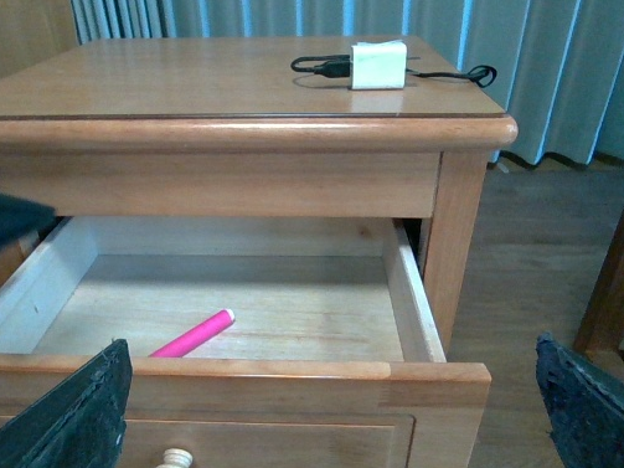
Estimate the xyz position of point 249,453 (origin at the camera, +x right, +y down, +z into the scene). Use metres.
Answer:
(-0.040, 0.141, 0.311)

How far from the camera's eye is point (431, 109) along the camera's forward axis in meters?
0.389

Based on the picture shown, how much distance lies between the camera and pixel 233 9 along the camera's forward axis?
1310 mm

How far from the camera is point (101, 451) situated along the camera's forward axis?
0.280 ft

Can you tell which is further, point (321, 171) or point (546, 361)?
point (321, 171)

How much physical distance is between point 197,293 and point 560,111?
1322mm

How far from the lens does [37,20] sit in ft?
4.354

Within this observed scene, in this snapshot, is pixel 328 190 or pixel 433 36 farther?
pixel 433 36

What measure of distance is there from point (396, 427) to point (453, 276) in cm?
19.1

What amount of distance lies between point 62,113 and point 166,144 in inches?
3.62

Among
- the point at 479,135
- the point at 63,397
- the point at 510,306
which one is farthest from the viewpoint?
the point at 510,306

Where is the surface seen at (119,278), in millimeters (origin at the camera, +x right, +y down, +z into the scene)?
(-211, 49, 530)

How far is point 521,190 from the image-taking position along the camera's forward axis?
1.392m

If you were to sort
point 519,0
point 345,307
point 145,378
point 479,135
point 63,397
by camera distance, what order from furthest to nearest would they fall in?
1. point 519,0
2. point 345,307
3. point 479,135
4. point 145,378
5. point 63,397

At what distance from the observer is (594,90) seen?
54.31 inches

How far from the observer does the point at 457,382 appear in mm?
277

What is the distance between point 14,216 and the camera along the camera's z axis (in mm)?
287

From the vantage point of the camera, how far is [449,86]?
450 millimetres

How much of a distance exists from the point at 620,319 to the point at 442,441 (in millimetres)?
575

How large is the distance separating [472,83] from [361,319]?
0.240 metres

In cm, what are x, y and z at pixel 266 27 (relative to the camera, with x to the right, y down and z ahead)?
(-12.6, -55.9, 134.1)

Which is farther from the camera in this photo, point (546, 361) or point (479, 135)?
point (479, 135)

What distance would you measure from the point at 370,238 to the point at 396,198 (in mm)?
149
